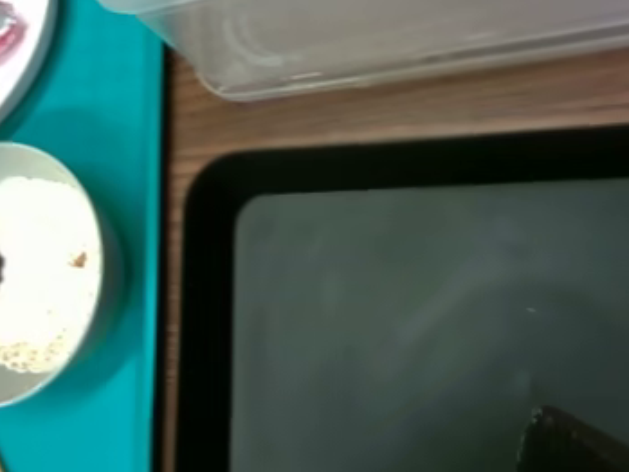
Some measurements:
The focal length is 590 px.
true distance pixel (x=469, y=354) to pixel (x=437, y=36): 5 inches
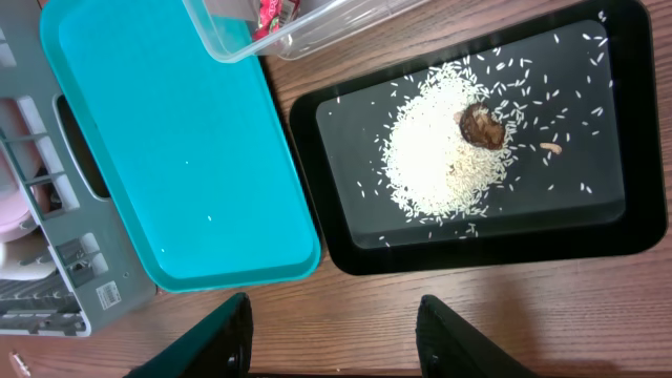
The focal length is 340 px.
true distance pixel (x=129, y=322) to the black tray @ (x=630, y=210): 28 inches
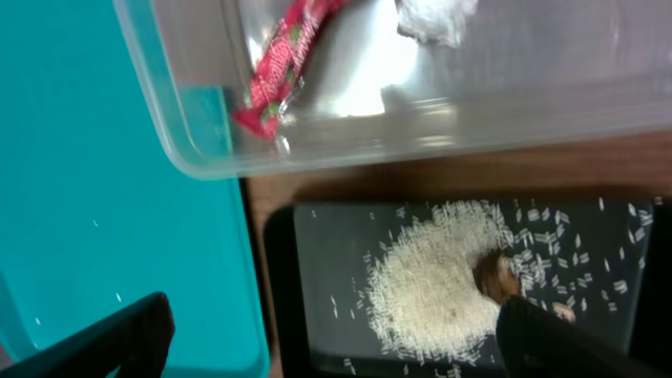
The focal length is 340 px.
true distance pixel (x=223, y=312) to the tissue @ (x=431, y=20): 11 inches
